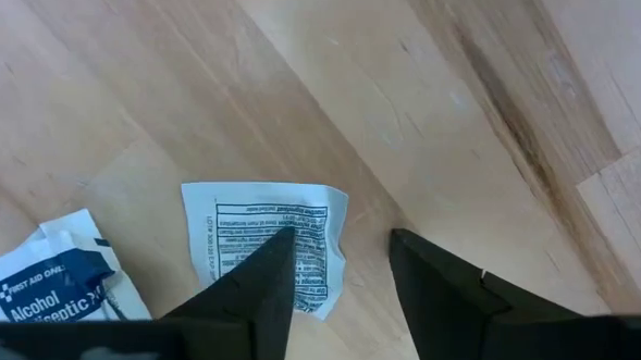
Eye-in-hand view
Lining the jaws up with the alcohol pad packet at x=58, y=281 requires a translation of 8 cm left and 0 cm down.
